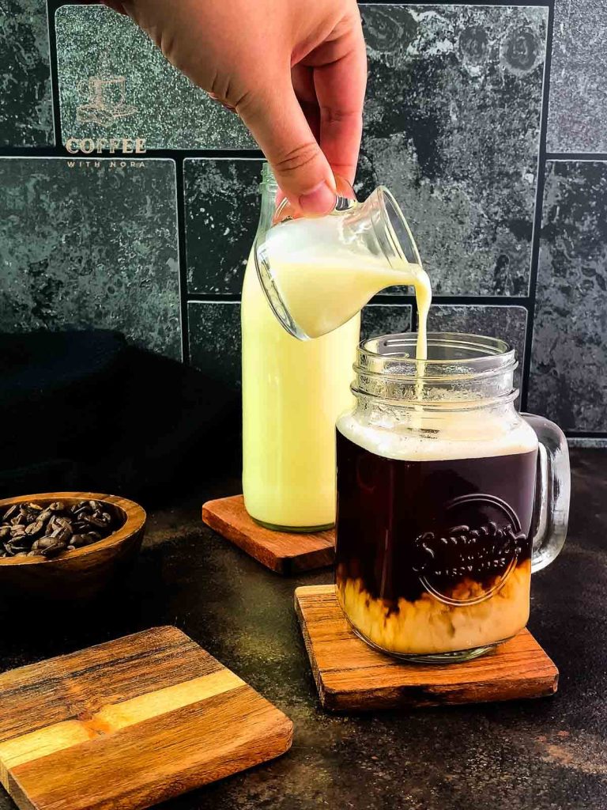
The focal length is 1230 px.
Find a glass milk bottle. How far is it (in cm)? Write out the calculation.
Location: (290, 407)
Endpoints: (264, 164), (296, 531)
Size in pixels = √((296 − 264)² + (531 − 164)²) = 368 px
Actual size ≈ 19.9 cm
Distance from the camera = focal length × actual size ÷ size in pixels = 1230 × 19.9 ÷ 368 = 66.5 cm
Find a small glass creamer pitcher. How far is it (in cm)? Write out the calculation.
Location: (335, 260)
Endpoints: (264, 291), (409, 229)
Size in pixels = √((409 − 264)² + (291 − 229)²) = 158 px
Actual size ≈ 7.0 cm
Distance from the camera = focal length × actual size ÷ size in pixels = 1230 × 7.0 ÷ 158 = 54.5 cm
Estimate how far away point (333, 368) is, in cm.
65.9
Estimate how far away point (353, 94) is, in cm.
61.5
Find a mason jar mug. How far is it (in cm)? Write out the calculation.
Location: (442, 498)
Endpoints: (440, 661), (445, 333)
Size in pixels = √((445 − 440)² + (661 − 333)²) = 328 px
Actual size ≈ 13.9 cm
Distance from the camera = focal length × actual size ÷ size in pixels = 1230 × 13.9 ÷ 328 = 52.1 cm
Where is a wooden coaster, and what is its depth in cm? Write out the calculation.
Location: (409, 682)
Endpoints: (307, 650), (555, 689)
Size in pixels = √((555 − 307)² + (689 − 650)²) = 251 px
Actual size ≈ 10.6 cm
Distance from the camera = focal length × actual size ÷ size in pixels = 1230 × 10.6 ÷ 251 = 51.9 cm
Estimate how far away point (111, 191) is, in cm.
82.3
